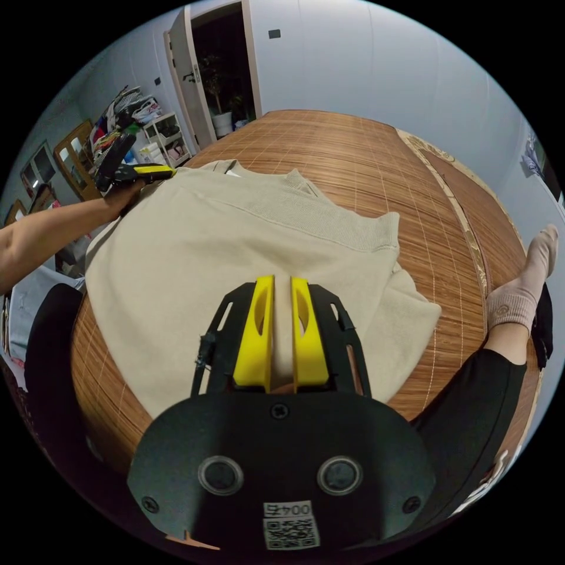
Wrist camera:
3D dist pixel (259, 378) to pixel (416, 260) = 24.1 cm
pixel (416, 260) depth from viewpoint = 18.3 cm
distance from camera to pixel (376, 411) = 4.2 cm
range to pixel (336, 360) = 6.6 cm
